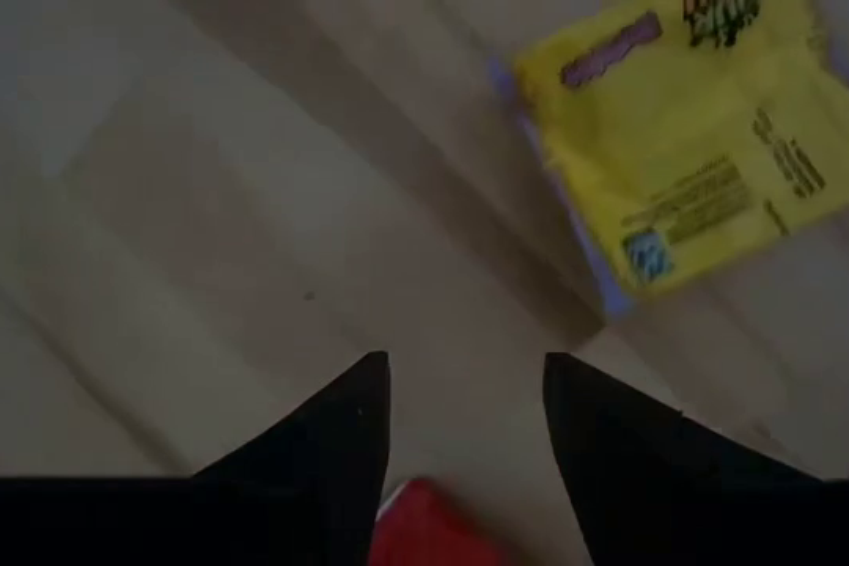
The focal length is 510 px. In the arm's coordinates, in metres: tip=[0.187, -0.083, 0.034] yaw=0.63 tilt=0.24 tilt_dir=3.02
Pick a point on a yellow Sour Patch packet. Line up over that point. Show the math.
Yellow Sour Patch packet: at (700, 120)
Going straight down, the gripper lands at: (485, 322)
Gap right in the picture: about 0.049 m
Gap up in the picture: about 0.054 m
Picture right, in the arm's axes = (cos(yaw), sin(yaw)) = (cos(0.63), sin(0.63)) = (0.808, 0.589)
Picture up, in the arm's axes = (-sin(yaw), cos(yaw)) = (-0.589, 0.808)
Move = gap right * picture right + gap up * picture up = 0.049 * (0.808, 0.589) + 0.054 * (-0.589, 0.808) = (0.008, 0.072) m
Goal = tip + move = (0.187, -0.083) + (0.008, 0.072) = (0.195, -0.011) m
Distance to move = sqrt(0.008^2 + 0.072^2) = 0.072 m
Lined up before moving (within 0.02 m)? 0.072 >= 0.02, so no
